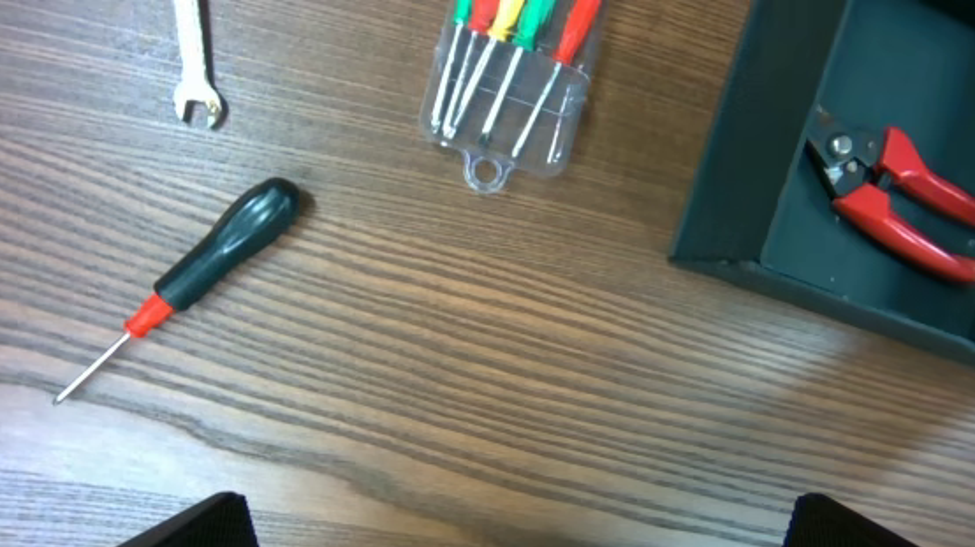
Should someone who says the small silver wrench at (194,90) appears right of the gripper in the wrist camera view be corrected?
yes

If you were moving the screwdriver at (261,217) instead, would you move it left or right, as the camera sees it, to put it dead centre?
right

